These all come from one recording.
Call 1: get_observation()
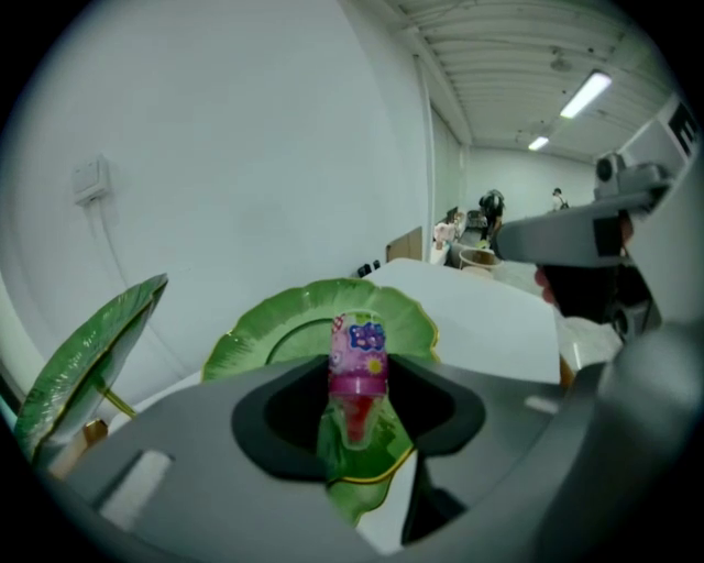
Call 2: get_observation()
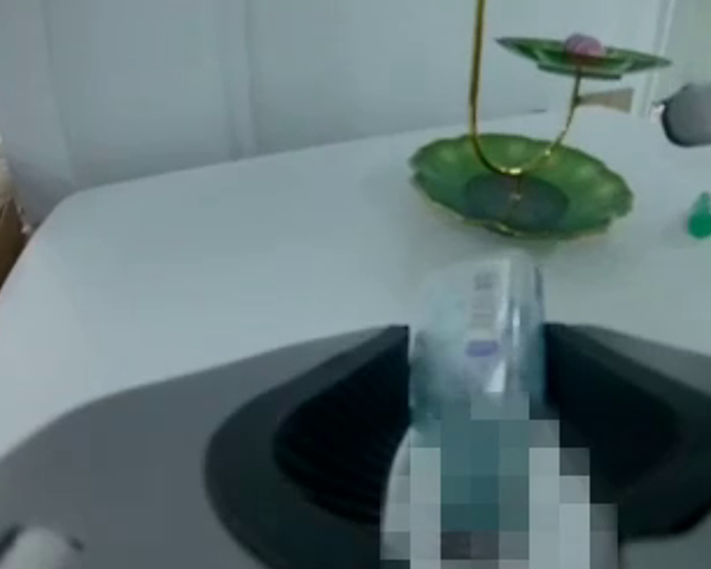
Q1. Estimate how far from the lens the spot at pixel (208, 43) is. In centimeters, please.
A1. about 44.6 cm

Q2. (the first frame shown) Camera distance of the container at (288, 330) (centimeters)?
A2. about 16.9 cm

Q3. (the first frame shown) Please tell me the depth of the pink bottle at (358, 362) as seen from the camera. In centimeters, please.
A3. about 8.9 cm

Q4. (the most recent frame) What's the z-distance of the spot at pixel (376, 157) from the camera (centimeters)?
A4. about 50.2 cm

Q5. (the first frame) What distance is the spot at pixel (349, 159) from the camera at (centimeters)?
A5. about 61.8 cm

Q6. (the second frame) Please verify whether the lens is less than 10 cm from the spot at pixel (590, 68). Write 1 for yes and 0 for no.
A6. 0

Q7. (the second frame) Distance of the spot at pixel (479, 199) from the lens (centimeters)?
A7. about 36.1 cm

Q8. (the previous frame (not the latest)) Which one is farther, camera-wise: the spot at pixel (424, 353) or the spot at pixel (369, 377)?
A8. the spot at pixel (424, 353)

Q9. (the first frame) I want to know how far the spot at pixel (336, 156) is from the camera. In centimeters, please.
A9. about 56.3 cm

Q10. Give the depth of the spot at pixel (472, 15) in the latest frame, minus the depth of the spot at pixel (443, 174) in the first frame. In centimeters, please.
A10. -190.4 cm

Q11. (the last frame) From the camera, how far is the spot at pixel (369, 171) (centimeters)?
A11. about 46.7 cm

